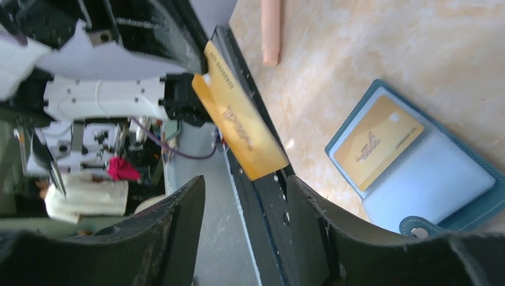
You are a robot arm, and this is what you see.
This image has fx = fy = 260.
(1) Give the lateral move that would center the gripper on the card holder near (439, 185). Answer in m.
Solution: 0.148 m to the right
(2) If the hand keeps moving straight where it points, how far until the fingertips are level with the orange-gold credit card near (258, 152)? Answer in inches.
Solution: Around 0.8 in
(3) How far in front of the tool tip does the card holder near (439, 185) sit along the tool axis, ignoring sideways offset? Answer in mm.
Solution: Around 22 mm
